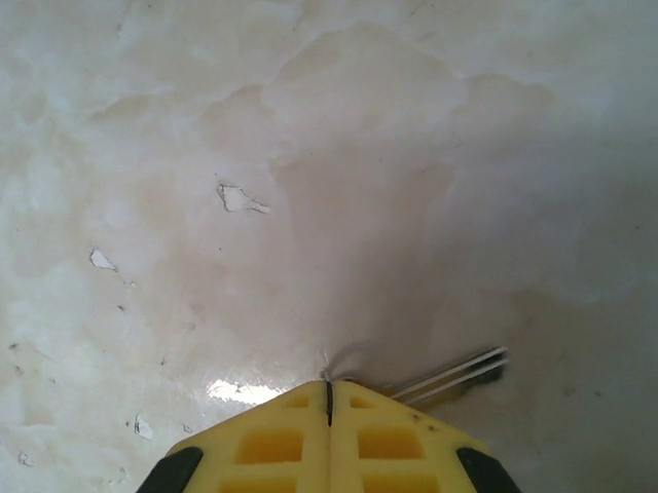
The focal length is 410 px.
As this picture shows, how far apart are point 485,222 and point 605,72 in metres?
0.04

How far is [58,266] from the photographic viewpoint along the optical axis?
5.15 inches

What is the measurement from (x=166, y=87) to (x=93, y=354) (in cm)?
8.6

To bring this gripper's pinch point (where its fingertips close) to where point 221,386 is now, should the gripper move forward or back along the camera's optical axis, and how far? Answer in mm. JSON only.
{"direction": "forward", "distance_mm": 21}

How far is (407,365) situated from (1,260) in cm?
14.1

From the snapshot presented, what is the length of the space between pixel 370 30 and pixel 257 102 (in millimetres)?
34

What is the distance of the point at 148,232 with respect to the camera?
0.392 feet

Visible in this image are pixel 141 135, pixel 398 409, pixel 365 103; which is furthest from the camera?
pixel 141 135

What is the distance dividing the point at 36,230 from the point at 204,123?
0.236ft

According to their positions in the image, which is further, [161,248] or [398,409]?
[161,248]

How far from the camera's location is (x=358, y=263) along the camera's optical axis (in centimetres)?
10.1

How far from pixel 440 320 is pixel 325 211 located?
0.04 m

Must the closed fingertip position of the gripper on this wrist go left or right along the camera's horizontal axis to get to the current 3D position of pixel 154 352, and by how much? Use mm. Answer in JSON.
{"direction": "left", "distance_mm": 53}

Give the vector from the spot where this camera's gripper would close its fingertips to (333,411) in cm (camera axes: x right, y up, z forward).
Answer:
(0.0, 0.5, -1.8)

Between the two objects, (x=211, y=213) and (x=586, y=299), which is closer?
(x=586, y=299)

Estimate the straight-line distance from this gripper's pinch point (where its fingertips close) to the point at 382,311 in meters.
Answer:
0.03

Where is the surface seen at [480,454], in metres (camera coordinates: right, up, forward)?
(0.023, -0.031, 0.061)

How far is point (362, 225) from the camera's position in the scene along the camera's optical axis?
3.94 inches

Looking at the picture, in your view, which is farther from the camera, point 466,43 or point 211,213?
point 211,213

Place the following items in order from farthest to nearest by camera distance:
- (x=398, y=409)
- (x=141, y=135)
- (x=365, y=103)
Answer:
(x=141, y=135), (x=365, y=103), (x=398, y=409)

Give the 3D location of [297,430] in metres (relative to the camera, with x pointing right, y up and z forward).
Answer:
(-0.006, -0.031, 0.070)

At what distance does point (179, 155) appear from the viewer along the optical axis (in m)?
0.12

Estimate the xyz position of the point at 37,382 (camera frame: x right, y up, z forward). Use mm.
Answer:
(-100, -45, 136)

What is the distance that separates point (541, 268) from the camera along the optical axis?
0.09 meters

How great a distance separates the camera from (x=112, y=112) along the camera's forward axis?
4.78 inches

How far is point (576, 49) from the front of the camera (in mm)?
84

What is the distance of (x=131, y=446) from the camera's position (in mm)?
125
